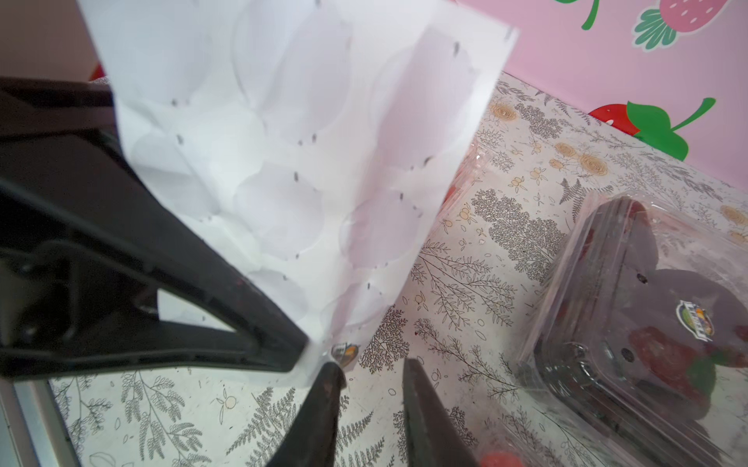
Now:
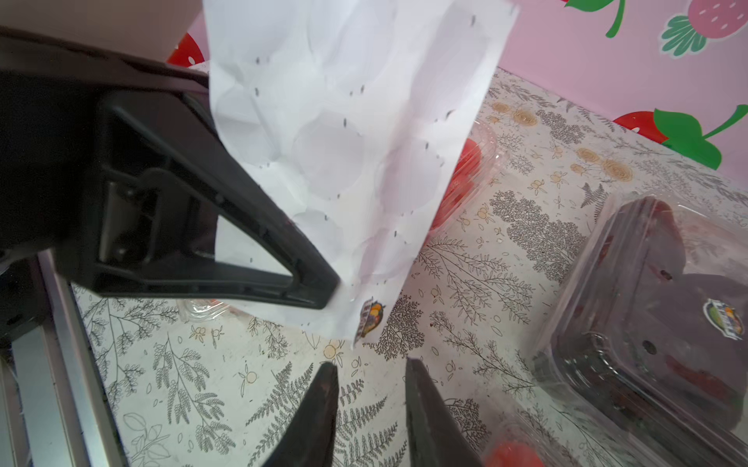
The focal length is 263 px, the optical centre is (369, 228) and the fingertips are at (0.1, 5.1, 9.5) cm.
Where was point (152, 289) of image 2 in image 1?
[78, 367]
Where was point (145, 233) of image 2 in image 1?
[64, 302]
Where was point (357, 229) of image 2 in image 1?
[323, 288]
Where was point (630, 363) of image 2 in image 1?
[608, 369]
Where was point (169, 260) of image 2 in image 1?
[99, 330]
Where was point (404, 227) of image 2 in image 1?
[379, 279]
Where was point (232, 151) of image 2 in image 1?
[164, 202]
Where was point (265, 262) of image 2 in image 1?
[219, 322]
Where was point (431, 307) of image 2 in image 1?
[415, 314]
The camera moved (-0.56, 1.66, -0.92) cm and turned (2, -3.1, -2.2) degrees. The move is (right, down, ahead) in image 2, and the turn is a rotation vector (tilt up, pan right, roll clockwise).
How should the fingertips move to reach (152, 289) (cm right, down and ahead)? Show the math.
Same point in image 1: (78, 367)
Lens distortion: small
Without the rotation = (78, 367) rotated by (-2, 3.1, 2.2) degrees = (98, 360)
Disparity in y = 360 − 289 = 71 px
Pixels from centre = 360 − 228 = 132 px
Depth = (focal length × move down − pixels from centre × move ahead) ÷ disparity = (263 × 1.66 − 132 × (-0.92)) ÷ 71 = (436.58 − (-121.44)) ÷ 71 = 558.02 ÷ 71 = 7.9 cm
Right of the camera = (x − centre x) × depth ÷ focal length = (152 − 369) × 7.9 ÷ 263 = -6.5 cm
Down from the camera = (y − centre y) × depth ÷ focal length = (289 − 228) × 7.9 ÷ 263 = 1.8 cm
Offset = (right, down, depth) − fingertips = (-6.5, 1.8, 7.9) − (0.1, 5.1, 9.5) = (-6.6, -3.3, -1.6) cm
Would the fingertips close on that exact spot? no
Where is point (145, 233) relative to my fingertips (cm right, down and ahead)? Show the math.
Same point in image 1: (64, 302)
Lens distortion: small
Without the rotation = (64, 302) rotated by (-2, 3.1, 2.2) degrees = (90, 296)
Disparity in y = 296 − 233 = 63 px
Pixels from centre = 296 − 228 = 68 px
Depth = (focal length × move down − pixels from centre × move ahead) ÷ disparity = (263 × 1.66 − 68 × (-0.92)) ÷ 63 = (436.58 − (-62.56)) ÷ 63 = 499.14 ÷ 63 = 7.9 cm
Right of the camera = (x − centre x) × depth ÷ focal length = (145 − 369) × 7.9 ÷ 263 = -6.7 cm
Down from the camera = (y − centre y) × depth ÷ focal length = (233 − 228) × 7.9 ÷ 263 = 0.2 cm
Offset = (right, down, depth) − fingertips = (-6.7, 0.2, 7.9) − (0.1, 5.1, 9.5) = (-6.8, -4.9, -1.6) cm
Would the fingertips close on that exact spot? no
